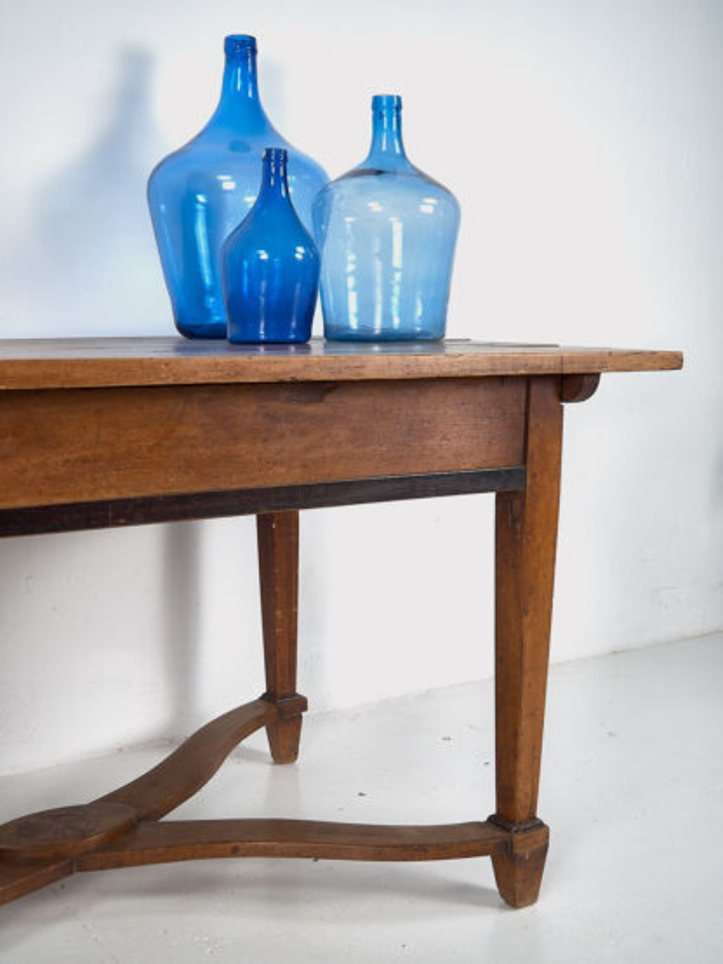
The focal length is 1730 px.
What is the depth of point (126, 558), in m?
2.909
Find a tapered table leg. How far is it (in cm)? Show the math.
Position in the image: (524, 643)
Opposite edges: (513, 904), (539, 377)
Span in pixels = √((539 - 513)² + (904 - 377)²) = 528 px
Physical span ≈ 70.2 cm
Distance from the camera = focal length · physical span / span in pixels = 1730 · 70.2 / 528 = 230.0 cm
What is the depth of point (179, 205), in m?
2.498
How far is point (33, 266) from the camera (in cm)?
273.6
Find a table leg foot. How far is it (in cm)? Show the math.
Position in the image: (522, 865)
Opposite edges: (511, 905), (532, 825)
Span in pixels = √((532 - 511)² + (905 - 825)²) = 83 px
Physical span ≈ 11.1 cm
Distance from the camera = focal length · physical span / span in pixels = 1730 · 11.1 / 83 = 231.4 cm
